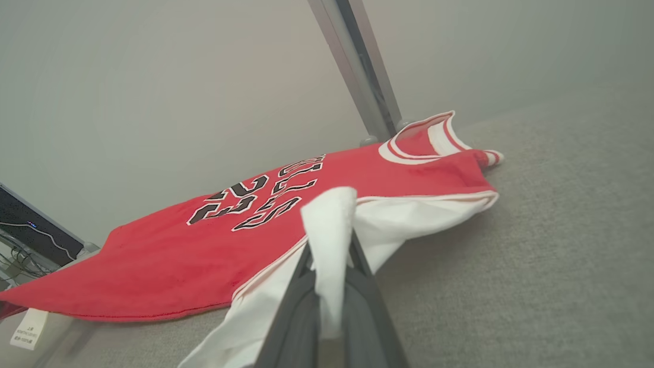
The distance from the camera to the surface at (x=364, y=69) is 50.5 cm.
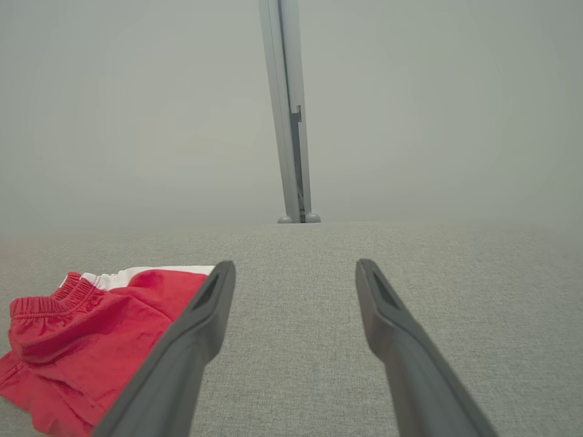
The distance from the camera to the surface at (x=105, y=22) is 64.7 cm.
